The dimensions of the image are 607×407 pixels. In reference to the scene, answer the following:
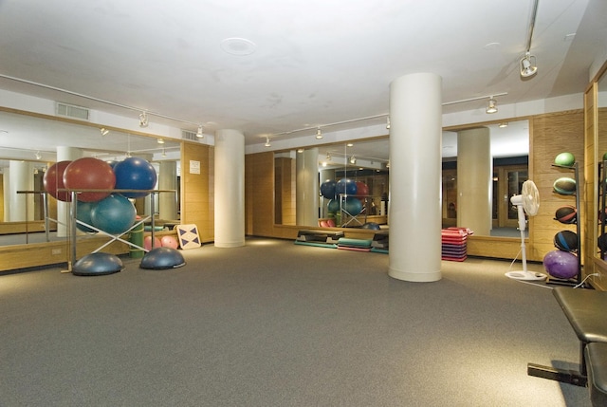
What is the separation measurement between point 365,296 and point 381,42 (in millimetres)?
2830

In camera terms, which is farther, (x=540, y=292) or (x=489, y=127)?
(x=489, y=127)

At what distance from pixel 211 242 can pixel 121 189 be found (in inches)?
127

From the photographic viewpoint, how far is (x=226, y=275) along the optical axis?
4777 mm

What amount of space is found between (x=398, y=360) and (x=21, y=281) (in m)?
5.04

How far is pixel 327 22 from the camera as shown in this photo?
320cm

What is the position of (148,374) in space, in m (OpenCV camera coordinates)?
(-0.97, 1.07, 2.05)

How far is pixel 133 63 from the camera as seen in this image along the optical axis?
13.3 feet

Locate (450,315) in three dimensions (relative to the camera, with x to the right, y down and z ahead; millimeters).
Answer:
(1395, 1066, 3113)

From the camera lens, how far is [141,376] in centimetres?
203

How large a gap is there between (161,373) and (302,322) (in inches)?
48.5

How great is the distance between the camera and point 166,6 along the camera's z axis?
290 centimetres

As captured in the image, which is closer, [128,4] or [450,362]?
[450,362]

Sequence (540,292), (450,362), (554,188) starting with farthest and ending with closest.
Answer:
(554,188), (540,292), (450,362)

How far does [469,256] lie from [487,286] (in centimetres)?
225

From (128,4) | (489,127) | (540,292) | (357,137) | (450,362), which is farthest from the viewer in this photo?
(357,137)

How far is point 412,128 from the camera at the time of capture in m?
4.32

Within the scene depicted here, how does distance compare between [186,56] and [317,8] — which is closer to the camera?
[317,8]

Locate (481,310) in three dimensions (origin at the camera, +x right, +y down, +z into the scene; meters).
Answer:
(1.76, 1.06, 3.24)

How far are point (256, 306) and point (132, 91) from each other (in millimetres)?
3931

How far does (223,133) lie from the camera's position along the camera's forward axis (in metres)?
7.71

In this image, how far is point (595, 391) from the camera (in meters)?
1.06

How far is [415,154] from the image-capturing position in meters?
4.32
